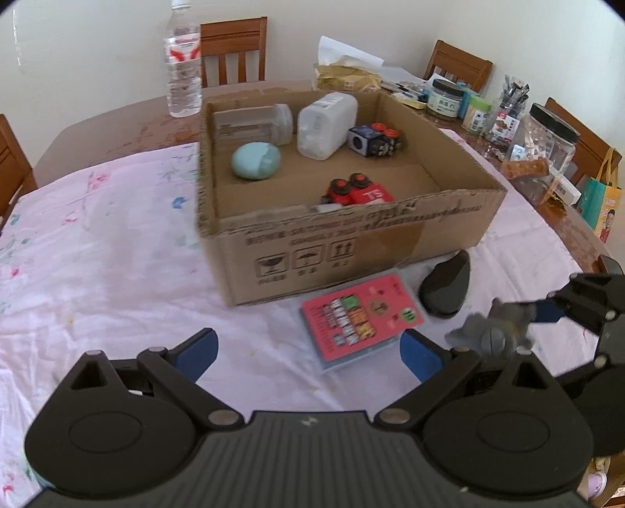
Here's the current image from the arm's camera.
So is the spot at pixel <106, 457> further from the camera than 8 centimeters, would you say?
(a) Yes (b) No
(b) No
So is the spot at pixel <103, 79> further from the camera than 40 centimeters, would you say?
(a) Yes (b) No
(a) Yes
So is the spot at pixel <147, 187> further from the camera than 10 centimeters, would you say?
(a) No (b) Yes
(b) Yes
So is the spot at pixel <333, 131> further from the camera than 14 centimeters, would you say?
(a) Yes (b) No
(a) Yes
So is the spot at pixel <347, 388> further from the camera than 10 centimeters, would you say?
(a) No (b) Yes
(b) Yes
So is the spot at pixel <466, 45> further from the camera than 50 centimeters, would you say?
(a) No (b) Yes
(b) Yes
